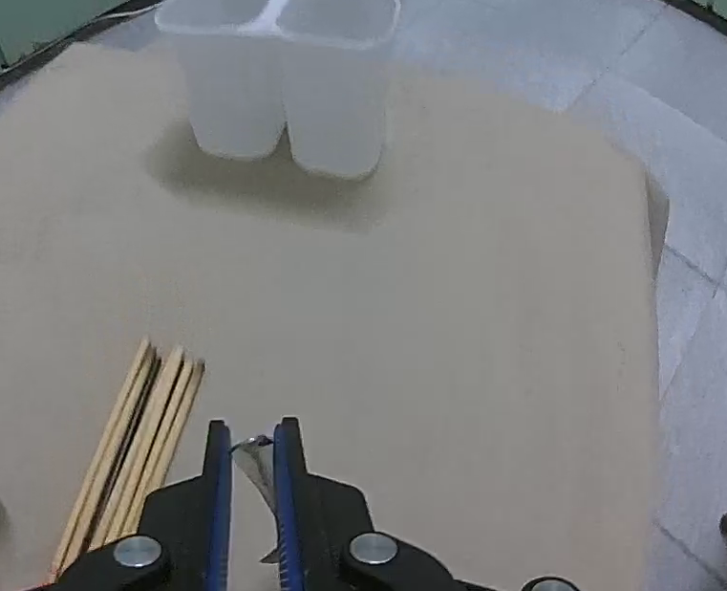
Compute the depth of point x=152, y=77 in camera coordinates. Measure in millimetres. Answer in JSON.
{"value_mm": 487}

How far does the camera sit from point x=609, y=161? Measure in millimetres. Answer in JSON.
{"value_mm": 445}

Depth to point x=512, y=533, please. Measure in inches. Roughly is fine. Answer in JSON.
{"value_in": 11}

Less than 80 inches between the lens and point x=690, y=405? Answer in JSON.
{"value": true}

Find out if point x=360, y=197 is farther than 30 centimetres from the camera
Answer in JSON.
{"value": true}

